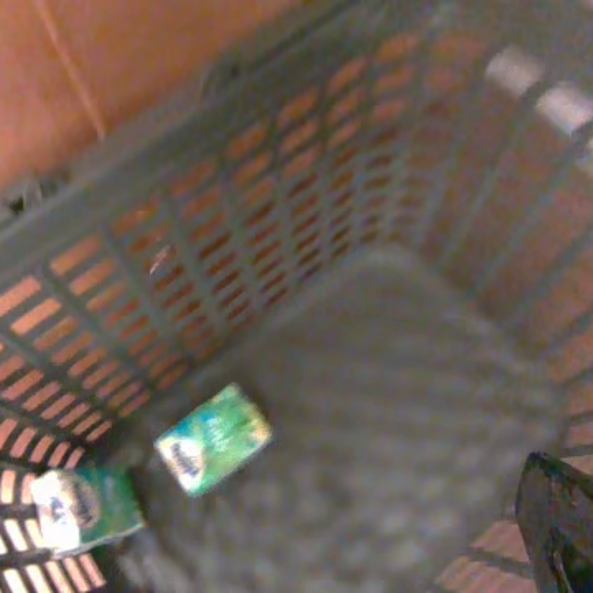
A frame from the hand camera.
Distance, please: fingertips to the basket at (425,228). 390 millimeters
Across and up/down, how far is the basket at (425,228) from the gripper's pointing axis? 141 millimeters right, 72 millimeters down
